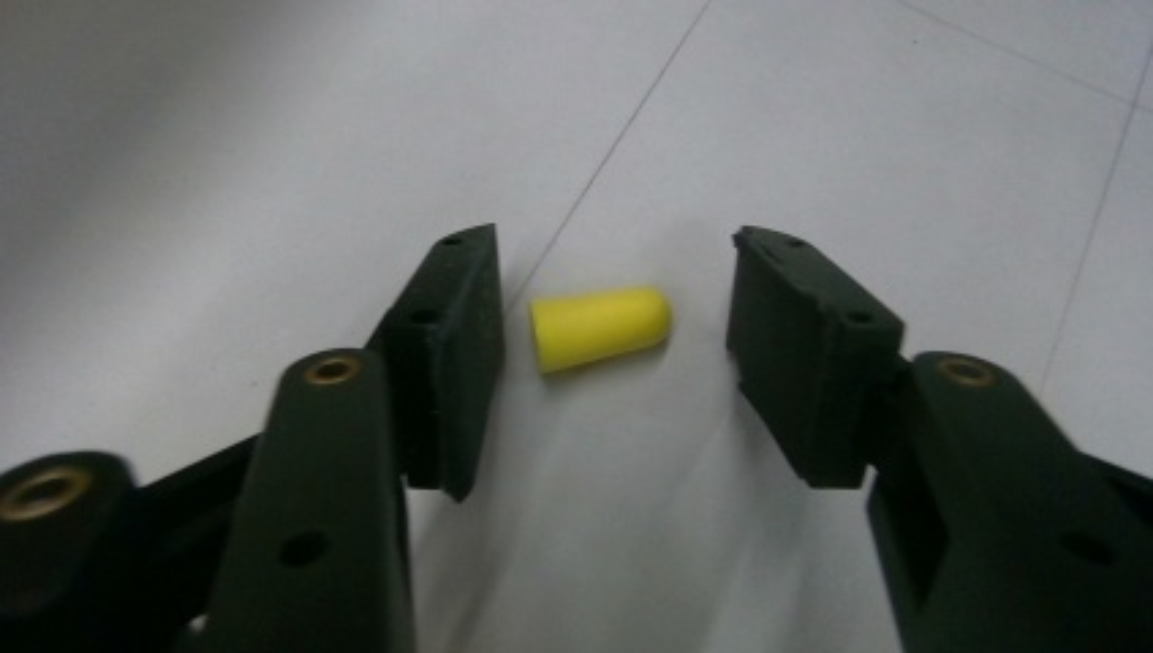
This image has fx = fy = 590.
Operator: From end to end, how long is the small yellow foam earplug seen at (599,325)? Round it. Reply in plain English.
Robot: A ruler laid along the small yellow foam earplug seen at (599,325) would read about 1 inch.
